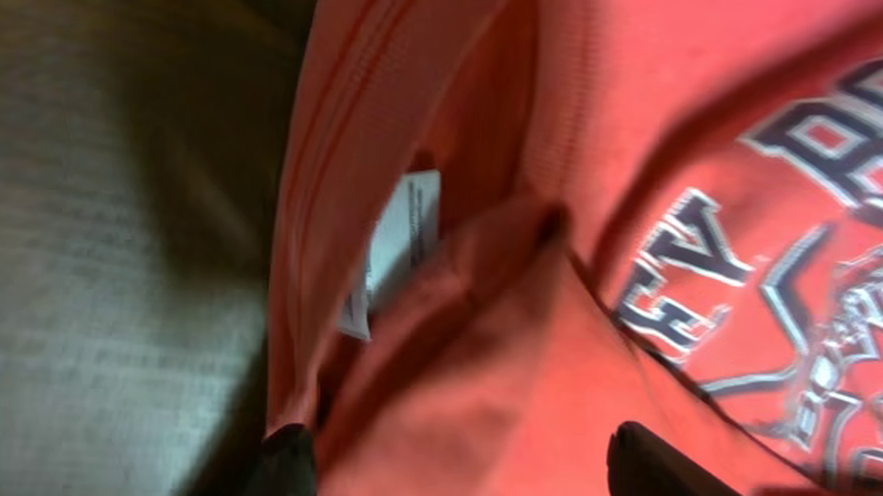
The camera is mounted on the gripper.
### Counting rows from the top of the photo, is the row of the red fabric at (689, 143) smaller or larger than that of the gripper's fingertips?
Smaller

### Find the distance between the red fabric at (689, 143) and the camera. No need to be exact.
14 cm

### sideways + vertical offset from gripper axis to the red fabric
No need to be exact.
Right by 6 cm, then up by 4 cm

